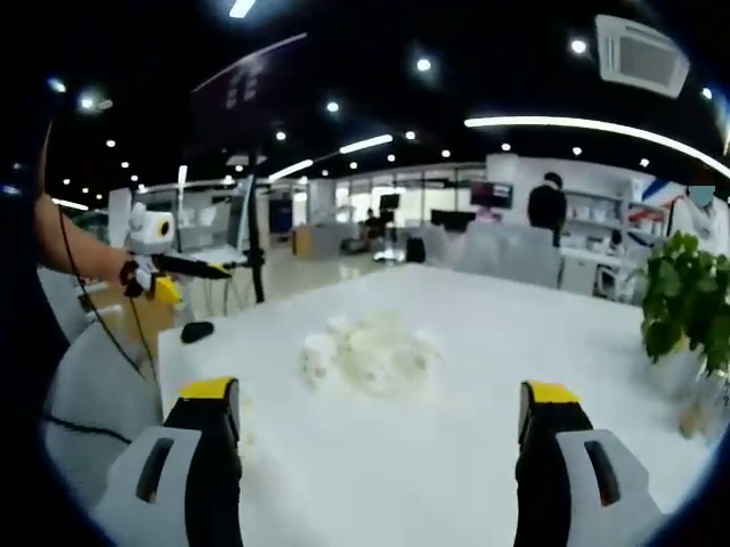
Out of the surface at (343,258) and the surface at (299,343), which is closer in?
surface at (299,343)
Out of the surface at (212,334) and the surface at (378,408), which is closer in?
surface at (378,408)
Out of the surface at (299,382) and the surface at (213,258), which is closer in?
surface at (299,382)
camera to the surface at (351,446) distance pls
(Unit: centimeters) Round it.
24
